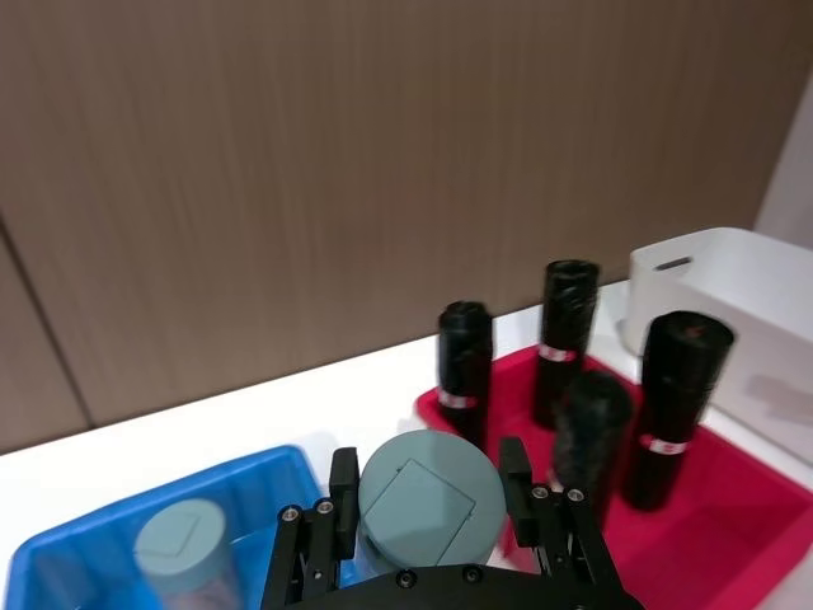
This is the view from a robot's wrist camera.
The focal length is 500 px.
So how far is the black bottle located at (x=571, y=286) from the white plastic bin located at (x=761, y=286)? 37.2 centimeters
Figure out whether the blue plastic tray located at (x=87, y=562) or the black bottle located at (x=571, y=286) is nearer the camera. the blue plastic tray
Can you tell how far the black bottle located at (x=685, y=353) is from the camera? 32.6 centimeters
